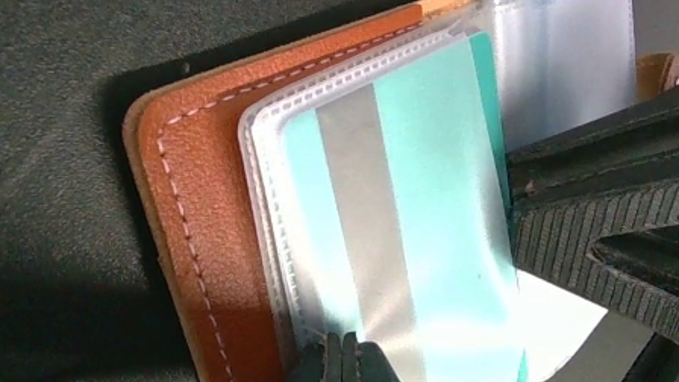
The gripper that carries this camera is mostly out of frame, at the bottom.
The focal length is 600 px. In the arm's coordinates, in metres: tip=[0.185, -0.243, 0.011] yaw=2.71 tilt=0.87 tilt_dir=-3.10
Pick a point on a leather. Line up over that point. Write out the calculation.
Leather: pixel (178, 128)
Where the gripper would land: (306, 359)
Gap right in the image ≈ -0.027 m
Gap up in the image ≈ 0.039 m
Image right, in the arm's axes = (cos(yaw), sin(yaw)) = (cos(2.71), sin(2.71)) = (-0.908, 0.418)
Image up, in the arm's axes = (-sin(yaw), cos(yaw)) = (-0.418, -0.908)
Move = gap right × image right + gap up × image up = -0.027 × (-0.908, 0.418) + 0.039 × (-0.418, -0.908) = (0.008, -0.047) m
Target = tip + move = (0.185, -0.243) + (0.008, -0.047) = (0.193, -0.290) m
Length of the move = √(0.008² + (-0.047)²) = 0.048 m
Already lined up (within 0.02 m)? 0.048 ≥ 0.02, so no
